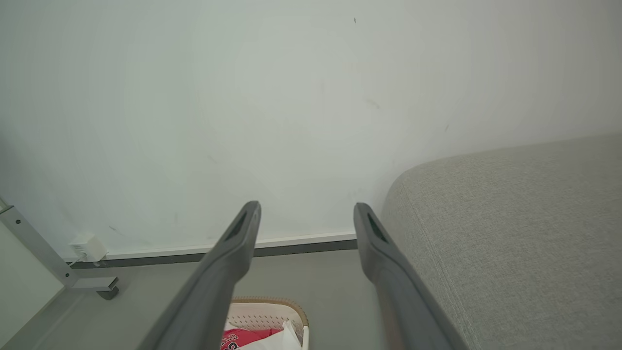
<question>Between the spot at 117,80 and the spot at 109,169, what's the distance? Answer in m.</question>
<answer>They're about 0.279 meters apart.</answer>
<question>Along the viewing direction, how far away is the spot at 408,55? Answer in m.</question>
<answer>The spot at 408,55 sits about 0.471 meters away.</answer>
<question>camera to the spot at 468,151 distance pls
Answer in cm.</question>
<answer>Around 56.2 centimeters.</answer>
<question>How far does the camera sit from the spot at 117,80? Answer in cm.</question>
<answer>It's roughly 54.5 centimeters from the lens.</answer>
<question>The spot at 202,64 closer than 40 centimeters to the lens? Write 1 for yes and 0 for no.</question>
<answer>0</answer>
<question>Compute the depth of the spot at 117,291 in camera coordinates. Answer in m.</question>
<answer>I'd say 0.785 meters.</answer>
